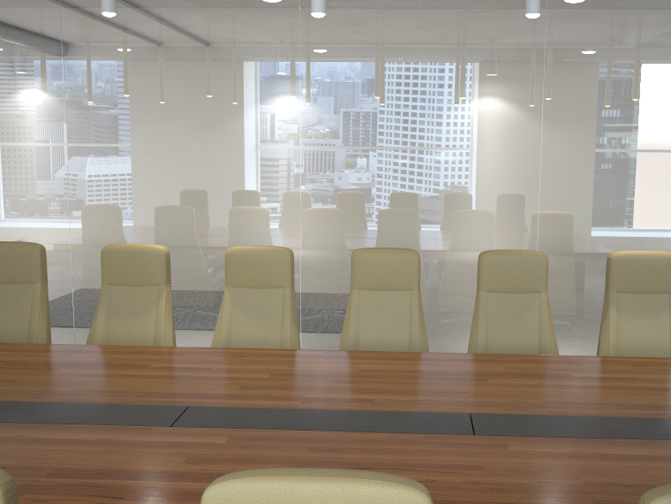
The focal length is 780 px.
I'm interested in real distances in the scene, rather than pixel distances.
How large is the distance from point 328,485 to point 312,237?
528cm

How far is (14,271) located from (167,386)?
192 cm

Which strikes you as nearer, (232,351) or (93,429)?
(93,429)

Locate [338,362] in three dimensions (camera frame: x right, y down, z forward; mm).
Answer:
(18, 585, 4131)

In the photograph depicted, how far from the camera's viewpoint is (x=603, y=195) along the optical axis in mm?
6385

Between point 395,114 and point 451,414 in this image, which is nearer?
point 451,414

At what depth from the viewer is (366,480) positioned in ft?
4.69

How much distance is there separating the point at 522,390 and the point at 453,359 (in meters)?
0.61

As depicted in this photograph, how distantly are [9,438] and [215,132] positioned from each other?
3.97 m

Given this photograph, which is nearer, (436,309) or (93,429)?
(93,429)

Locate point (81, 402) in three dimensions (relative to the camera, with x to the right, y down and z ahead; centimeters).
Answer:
(-111, 66, 350)

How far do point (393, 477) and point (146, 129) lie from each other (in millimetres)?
5714

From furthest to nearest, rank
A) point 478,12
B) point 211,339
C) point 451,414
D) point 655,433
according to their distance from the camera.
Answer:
point 211,339 > point 478,12 > point 451,414 > point 655,433

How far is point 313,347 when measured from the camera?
22.3 ft

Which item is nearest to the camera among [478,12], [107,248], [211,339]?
[107,248]

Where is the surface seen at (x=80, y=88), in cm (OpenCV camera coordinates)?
(-213, -137, 672)

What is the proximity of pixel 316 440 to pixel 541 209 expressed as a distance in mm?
4024

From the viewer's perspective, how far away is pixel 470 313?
21.7 ft

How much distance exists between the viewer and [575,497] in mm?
2497

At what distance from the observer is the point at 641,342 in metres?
4.73

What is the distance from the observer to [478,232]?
21.4ft

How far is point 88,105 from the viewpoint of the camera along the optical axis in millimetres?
6734

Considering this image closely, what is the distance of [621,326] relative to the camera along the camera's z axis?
15.6 feet
